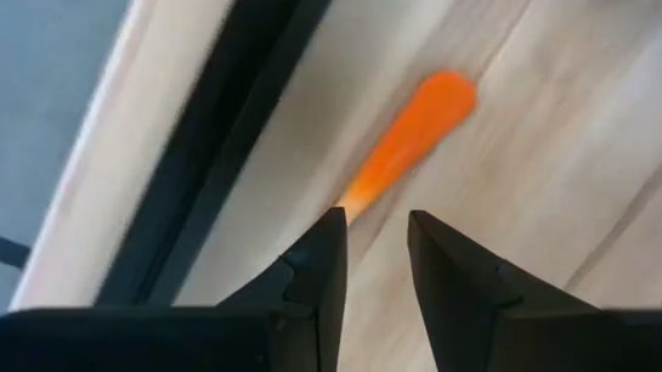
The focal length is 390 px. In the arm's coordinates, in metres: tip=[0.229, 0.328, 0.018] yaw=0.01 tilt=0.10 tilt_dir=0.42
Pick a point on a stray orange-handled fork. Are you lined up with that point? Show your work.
Stray orange-handled fork: pixel (411, 134)
Going straight down, the gripper lands at: (370, 199)
Offset right in the image ≈ 0.012 m
Offset up in the image ≈ 0.022 m
Image right, in the arm's axes = (cos(yaw), sin(yaw)) = (cos(0.01), sin(0.01)) = (1.000, 0.010)
Image up, in the arm's axes = (-sin(yaw), cos(yaw)) = (-0.010, 1.000)
Move = offset right · image right + offset up · image up = 0.012 · (1.000, 0.010) + 0.022 · (-0.010, 1.000) = (0.012, 0.022) m
New position = tip + move = (0.229, 0.328) + (0.012, 0.022) = (0.241, 0.350) m
Length of the move = √(0.012² + 0.022²) = 0.025 m
Lined up (within 0.02 m)? 0.025 ≥ 0.02, so no
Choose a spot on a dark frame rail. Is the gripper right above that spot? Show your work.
Dark frame rail: pixel (237, 117)
Going straight down, the gripper lands at: (370, 199)
Offset right in the image ≈ -0.038 m
Offset up in the image ≈ 0.030 m
Image right, in the arm's axes = (cos(yaw), sin(yaw)) = (cos(0.01), sin(0.01)) = (1.000, 0.010)
Image up, in the arm's axes = (-sin(yaw), cos(yaw)) = (-0.010, 1.000)
Move = offset right · image right + offset up · image up = -0.038 · (1.000, 0.010) + 0.030 · (-0.010, 1.000) = (-0.038, 0.030) m
New position = tip + move = (0.229, 0.328) + (-0.038, 0.030) = (0.191, 0.358) m
Length of the move = √((-0.038)² + 0.030²) = 0.048 m
Lined up (within 0.02 m)? 0.048 ≥ 0.02, so no
